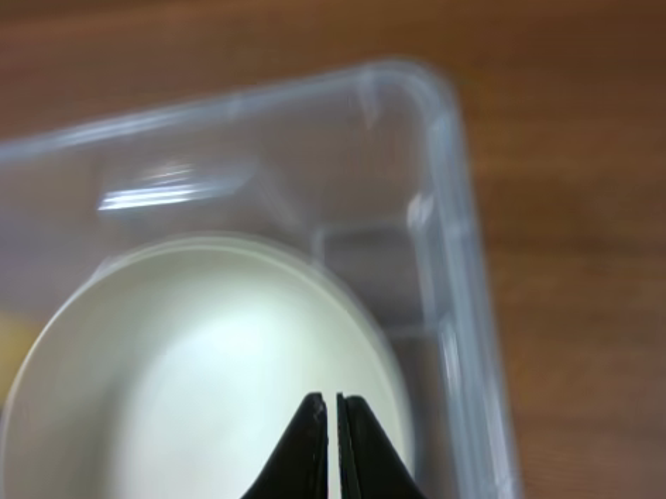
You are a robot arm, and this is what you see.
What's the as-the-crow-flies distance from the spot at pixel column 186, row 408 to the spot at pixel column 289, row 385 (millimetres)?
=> 61 millimetres
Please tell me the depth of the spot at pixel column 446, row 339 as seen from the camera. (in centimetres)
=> 27.6 centimetres
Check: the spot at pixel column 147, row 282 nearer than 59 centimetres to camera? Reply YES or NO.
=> YES
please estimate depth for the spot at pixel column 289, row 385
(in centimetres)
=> 25.2 centimetres
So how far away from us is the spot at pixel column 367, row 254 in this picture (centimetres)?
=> 30.3 centimetres
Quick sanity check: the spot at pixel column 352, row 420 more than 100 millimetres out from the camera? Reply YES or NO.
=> NO
